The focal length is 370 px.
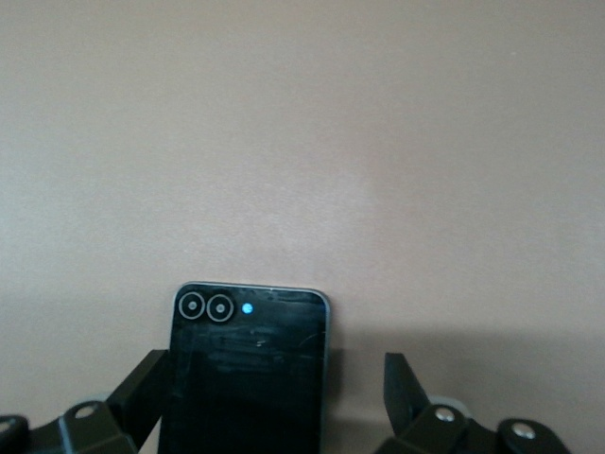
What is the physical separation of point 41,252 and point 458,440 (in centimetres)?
21.5

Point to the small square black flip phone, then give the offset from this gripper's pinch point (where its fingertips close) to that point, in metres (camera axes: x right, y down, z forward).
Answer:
(247,370), offset (-0.014, 0.002, -0.005)

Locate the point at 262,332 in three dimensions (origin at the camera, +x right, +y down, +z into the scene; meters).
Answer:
(-0.019, 0.046, 0.161)

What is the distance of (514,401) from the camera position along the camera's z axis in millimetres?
160

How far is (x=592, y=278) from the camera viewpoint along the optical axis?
164 mm

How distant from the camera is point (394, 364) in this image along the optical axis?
0.441ft

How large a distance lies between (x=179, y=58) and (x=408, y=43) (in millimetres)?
127

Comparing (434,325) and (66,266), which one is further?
(66,266)

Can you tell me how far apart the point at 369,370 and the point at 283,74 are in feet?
0.514

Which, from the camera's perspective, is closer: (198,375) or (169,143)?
(198,375)

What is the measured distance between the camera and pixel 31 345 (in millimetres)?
190

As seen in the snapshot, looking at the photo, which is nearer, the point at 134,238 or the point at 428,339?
the point at 428,339

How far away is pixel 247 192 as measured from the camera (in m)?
0.188

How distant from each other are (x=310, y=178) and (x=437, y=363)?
0.106m

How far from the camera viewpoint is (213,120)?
197 millimetres

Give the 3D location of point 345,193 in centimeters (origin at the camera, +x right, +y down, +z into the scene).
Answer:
(2.0, -1.7, 18.2)

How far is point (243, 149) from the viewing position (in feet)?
0.631

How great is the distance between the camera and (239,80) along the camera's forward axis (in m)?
0.199
